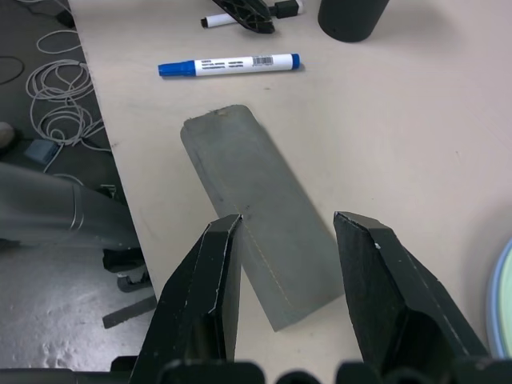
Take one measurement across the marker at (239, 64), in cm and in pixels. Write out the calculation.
Physical span ≈ 12.1 cm
Opposite edges: (158, 70), (299, 61)
Span in the image = sqrt((299 - 158)^2 + (70 - 61)^2) = 141 px
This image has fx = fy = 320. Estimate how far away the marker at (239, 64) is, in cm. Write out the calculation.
Depth = focal length * physical span / span in the image = 320 * 12.1 / 141 = 27.5 cm
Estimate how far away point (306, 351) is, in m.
0.189
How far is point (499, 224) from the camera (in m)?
0.232
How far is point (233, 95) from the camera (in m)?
0.270
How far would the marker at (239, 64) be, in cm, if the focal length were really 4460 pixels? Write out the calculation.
Depth = focal length * physical span / span in the image = 4460 * 12.1 / 141 = 382.7 cm
